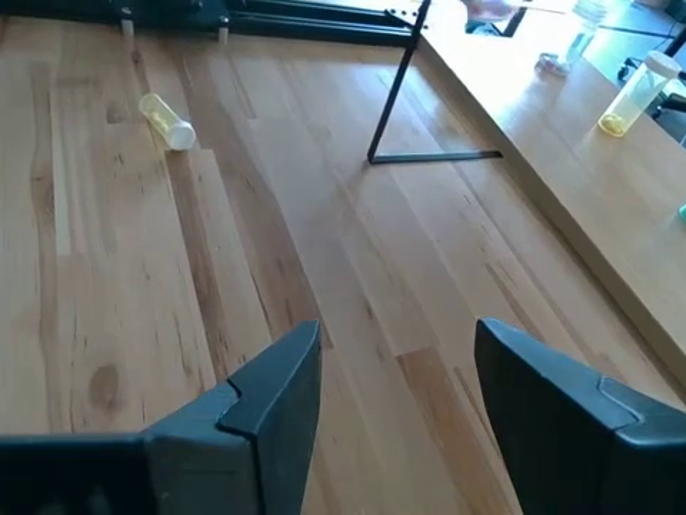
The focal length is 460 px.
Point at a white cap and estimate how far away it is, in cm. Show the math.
Pixel: (662, 65)
Opposite edges: (646, 56), (678, 72)
Apparent span = sqrt((678 - 646)^2 + (72 - 56)^2) = 36 px
True span: about 2.6 cm
Distance from the camera = focal length * true span / apparent span = 460 * 2.6 / 36 = 33.2 cm
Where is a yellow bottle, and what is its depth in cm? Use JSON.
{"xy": [176, 130], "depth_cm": 42.4}
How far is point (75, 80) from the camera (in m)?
0.457
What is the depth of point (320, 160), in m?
0.488
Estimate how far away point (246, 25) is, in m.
0.597
